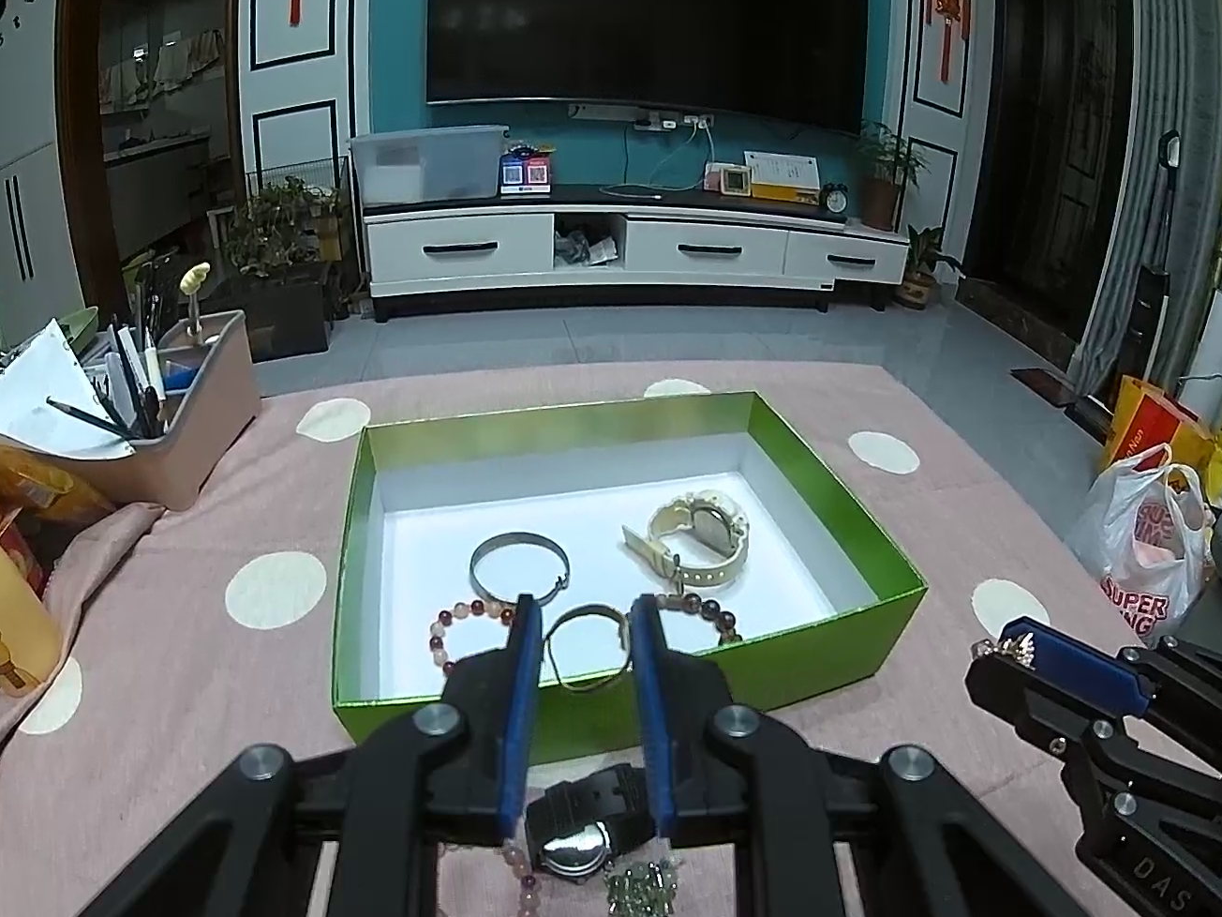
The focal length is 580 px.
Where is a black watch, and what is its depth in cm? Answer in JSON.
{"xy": [580, 823], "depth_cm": 17.4}
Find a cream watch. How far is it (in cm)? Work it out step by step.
Position in the image: (705, 515)
Edge pixels: (650, 568), (746, 517)
Apparent size = √((746 - 650)² + (568 - 517)²) = 109 px
Actual size ≈ 6.6 cm
Depth = focal length × actual size / apparent size = 580 × 6.6 / 109 = 35.1 cm
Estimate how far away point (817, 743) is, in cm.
25.4
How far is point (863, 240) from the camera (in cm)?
191.8
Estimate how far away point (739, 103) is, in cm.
178.2
